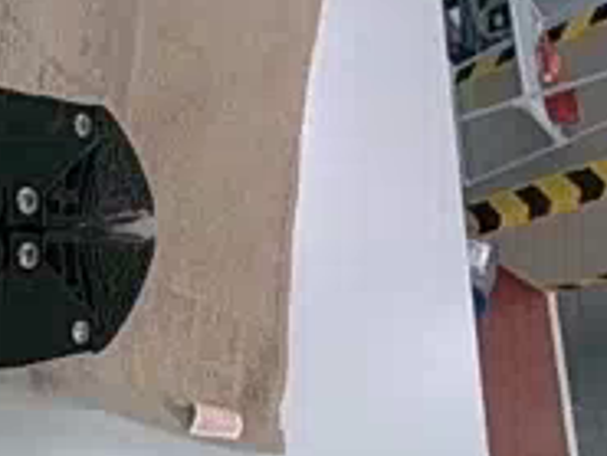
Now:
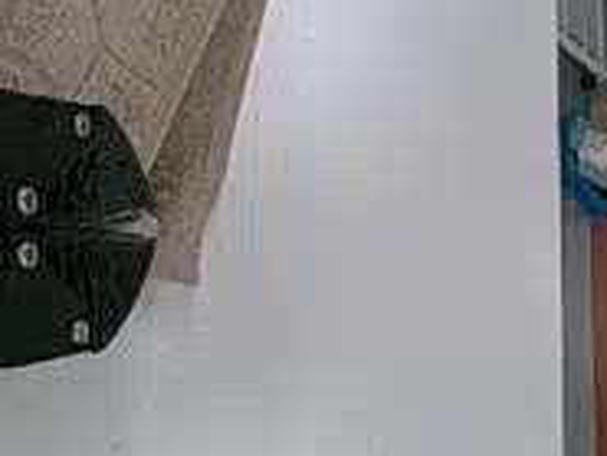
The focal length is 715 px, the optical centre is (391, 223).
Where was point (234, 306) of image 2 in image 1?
[298, 445]
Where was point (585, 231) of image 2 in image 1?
hidden
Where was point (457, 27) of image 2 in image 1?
[404, 211]
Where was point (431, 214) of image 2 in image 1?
[403, 358]
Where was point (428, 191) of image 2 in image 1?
[399, 341]
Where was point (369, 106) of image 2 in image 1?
[358, 283]
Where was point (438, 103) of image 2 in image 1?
[398, 272]
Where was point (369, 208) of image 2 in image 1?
[365, 360]
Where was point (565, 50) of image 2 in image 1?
hidden
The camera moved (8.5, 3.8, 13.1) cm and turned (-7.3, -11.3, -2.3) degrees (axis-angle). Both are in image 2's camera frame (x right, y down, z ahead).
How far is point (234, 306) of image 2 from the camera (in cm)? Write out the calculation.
Same point in image 1: (298, 445)
Lens distortion: small
With the camera's turn undone = (298, 445) rotated by (7.3, 11.3, 2.3) degrees = (434, 346)
Disparity in x = 434 − 234 = 200 px
Pixels from centre = 434 − 391 = 43 px
Depth = (focal length × move right − pixels from centre × move ahead) ÷ disparity = (715 × 8.5 − 43 × 13.1) ÷ 200 = (6077.5 − 563.3) ÷ 200 = 5514.2 ÷ 200 = 27.6 cm
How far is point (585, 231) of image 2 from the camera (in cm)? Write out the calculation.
Same point in image 1: hidden, so can't triangulate
Depth ≈ 218.5 cm
